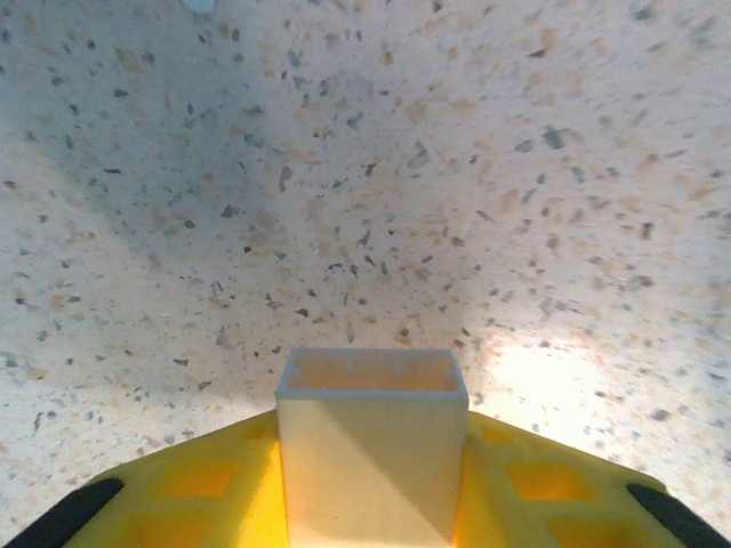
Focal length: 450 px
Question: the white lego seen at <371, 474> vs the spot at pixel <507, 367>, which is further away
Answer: the spot at pixel <507, 367>

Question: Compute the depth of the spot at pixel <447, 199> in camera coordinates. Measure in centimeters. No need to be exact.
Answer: about 9 cm

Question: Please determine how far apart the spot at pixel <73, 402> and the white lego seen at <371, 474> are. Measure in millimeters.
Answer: about 76 mm

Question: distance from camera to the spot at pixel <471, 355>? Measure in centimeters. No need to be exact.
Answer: about 10 cm

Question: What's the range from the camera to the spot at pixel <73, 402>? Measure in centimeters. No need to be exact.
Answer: about 10 cm

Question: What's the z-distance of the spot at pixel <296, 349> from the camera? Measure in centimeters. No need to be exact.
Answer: about 9 cm

